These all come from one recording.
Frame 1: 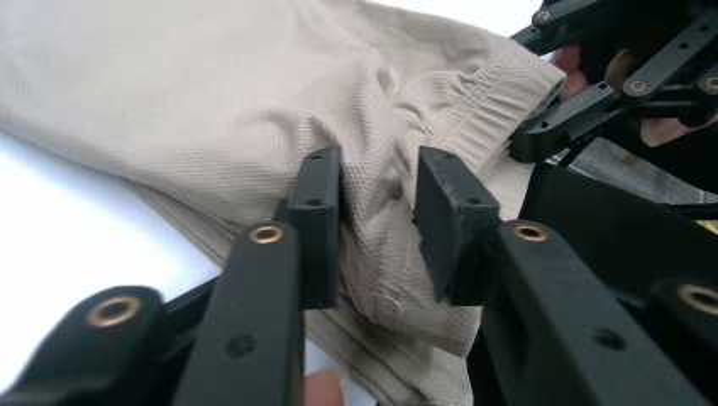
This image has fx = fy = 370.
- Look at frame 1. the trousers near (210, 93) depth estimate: 14.2 cm
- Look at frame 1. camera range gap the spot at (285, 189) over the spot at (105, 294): 4.8 cm
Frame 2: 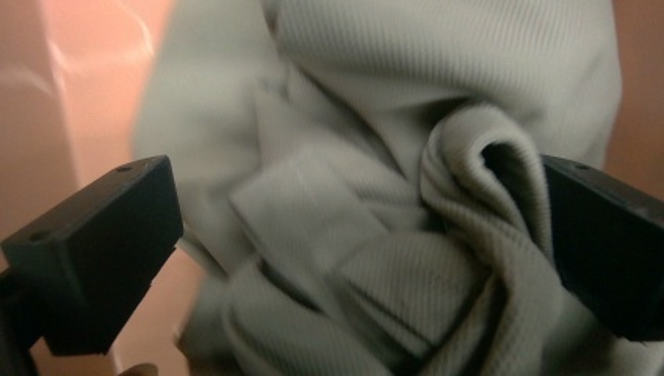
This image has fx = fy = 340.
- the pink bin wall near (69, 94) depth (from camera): 11.4 cm
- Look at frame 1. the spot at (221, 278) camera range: 6.3 cm
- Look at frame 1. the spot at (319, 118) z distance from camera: 12.1 cm
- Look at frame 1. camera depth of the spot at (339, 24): 19.7 cm
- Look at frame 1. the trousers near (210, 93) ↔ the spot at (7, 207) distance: 7.3 cm
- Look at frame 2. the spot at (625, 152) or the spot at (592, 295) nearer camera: The spot at (592, 295)
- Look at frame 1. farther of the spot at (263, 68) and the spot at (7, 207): The spot at (263, 68)
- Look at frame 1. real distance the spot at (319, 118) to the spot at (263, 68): 6.1 cm
